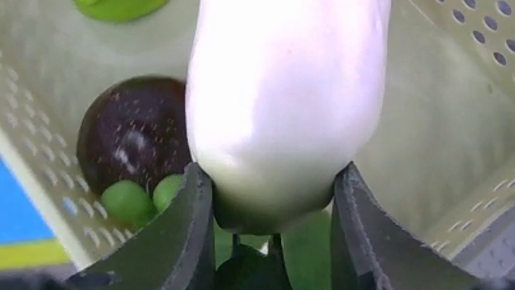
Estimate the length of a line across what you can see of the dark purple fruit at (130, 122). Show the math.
Real size: about 4.5 cm
Edges: (127, 79), (135, 182)
Size in the image = sqrt((135 - 127)^2 + (182 - 79)^2) = 103 px
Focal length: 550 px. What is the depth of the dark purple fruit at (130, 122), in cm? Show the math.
Depth = focal length * real size / size in the image = 550 * 4.5 / 103 = 24.0 cm
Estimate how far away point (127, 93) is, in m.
0.23
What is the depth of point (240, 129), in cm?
12.2
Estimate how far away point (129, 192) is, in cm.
22.3
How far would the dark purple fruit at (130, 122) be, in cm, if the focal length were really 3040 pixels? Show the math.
Depth = focal length * real size / size in the image = 3040 * 4.5 / 103 = 132.8 cm
